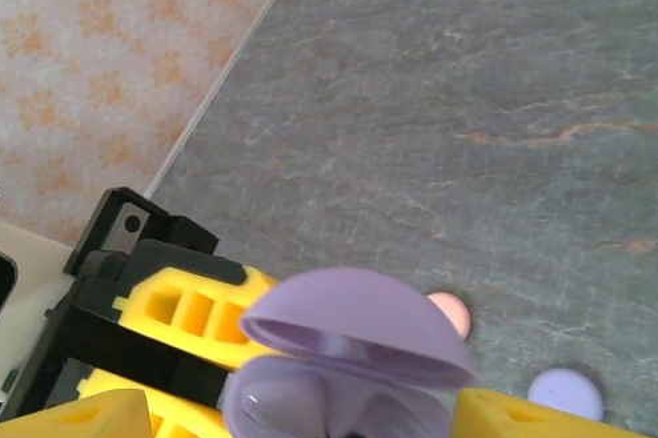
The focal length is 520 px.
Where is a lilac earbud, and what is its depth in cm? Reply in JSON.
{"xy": [288, 406], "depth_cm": 10.4}
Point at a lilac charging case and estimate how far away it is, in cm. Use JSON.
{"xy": [356, 329], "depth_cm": 9.6}
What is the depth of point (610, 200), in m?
0.415
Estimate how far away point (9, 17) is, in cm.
60.3
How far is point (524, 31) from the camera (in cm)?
50.5
